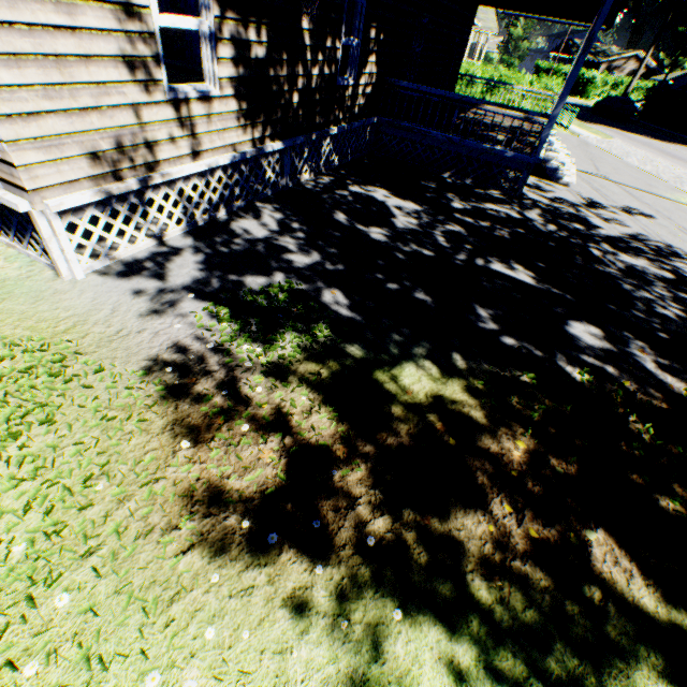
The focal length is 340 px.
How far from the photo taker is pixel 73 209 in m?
4.38

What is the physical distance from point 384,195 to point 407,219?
1.38 meters

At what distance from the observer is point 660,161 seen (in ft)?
61.4

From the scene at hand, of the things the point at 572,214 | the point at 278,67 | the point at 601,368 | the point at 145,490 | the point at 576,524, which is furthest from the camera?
the point at 572,214

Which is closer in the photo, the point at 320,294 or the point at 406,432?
the point at 406,432

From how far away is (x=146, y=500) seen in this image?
9.20ft

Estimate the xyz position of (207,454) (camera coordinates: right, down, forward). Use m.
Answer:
(-1.26, 1.03, 3.18)

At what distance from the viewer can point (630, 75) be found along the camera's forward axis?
60.9 metres

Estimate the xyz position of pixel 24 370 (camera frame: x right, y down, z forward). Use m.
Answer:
(-3.24, 0.28, 3.49)

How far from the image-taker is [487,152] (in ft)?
33.1

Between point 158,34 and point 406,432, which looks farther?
point 158,34

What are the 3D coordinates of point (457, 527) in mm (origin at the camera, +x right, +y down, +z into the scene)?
(1006, 1620, 3023)

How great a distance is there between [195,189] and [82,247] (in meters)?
2.98

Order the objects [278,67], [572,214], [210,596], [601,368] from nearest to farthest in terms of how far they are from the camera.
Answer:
[210,596] → [601,368] → [278,67] → [572,214]

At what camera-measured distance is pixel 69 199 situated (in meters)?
4.12

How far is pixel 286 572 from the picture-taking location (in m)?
2.60

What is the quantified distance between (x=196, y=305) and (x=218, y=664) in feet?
12.4

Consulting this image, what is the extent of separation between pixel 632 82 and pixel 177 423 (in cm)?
8028

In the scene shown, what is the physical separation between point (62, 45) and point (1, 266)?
2.92m

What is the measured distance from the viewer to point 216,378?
12.6ft

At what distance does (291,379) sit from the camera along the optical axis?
13.1ft

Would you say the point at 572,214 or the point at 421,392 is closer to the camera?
the point at 421,392

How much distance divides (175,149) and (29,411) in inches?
162
